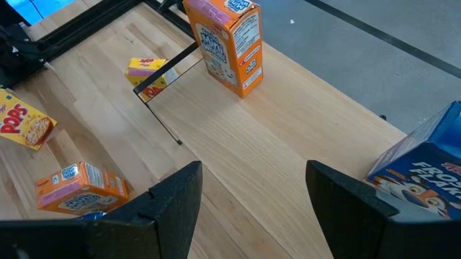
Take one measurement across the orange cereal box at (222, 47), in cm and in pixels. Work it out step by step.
Physical span ≈ 7.8 cm
Opposite edges: (200, 49), (262, 46)
Span in the image = √((262 − 200)² + (49 − 46)²) = 62 px
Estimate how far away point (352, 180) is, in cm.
8.2
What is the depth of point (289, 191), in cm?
26.4
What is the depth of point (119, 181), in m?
0.42
